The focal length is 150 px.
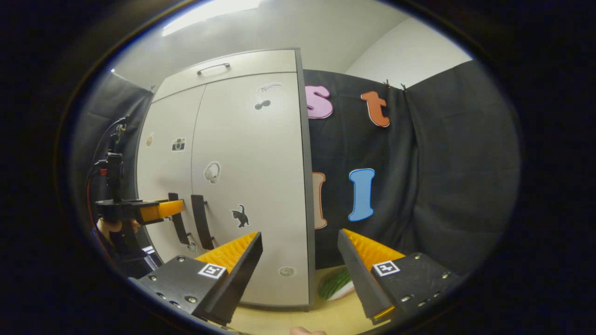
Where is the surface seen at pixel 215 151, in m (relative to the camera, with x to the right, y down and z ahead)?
(-0.175, -0.046, 0.279)

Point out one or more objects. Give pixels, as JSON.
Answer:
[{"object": "wooden table", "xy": [288, 321]}]

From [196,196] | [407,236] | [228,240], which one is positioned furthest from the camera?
[407,236]

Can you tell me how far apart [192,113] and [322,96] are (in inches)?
24.29

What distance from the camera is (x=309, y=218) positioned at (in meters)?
0.285

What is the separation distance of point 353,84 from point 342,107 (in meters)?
0.227

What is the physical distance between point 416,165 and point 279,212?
840 millimetres

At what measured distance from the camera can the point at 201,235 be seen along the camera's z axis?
0.793 ft

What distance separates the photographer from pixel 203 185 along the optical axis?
27.3 cm

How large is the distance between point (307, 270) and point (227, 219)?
228 mm

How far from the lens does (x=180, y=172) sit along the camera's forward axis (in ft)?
0.882

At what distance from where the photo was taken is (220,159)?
0.915 ft

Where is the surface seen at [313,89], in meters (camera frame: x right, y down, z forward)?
(0.079, -0.483, 0.672)

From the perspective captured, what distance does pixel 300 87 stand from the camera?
299 millimetres

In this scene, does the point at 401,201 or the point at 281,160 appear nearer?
the point at 281,160

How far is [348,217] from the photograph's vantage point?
666mm

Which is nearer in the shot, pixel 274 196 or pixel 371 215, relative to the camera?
pixel 274 196

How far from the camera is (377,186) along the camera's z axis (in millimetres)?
680
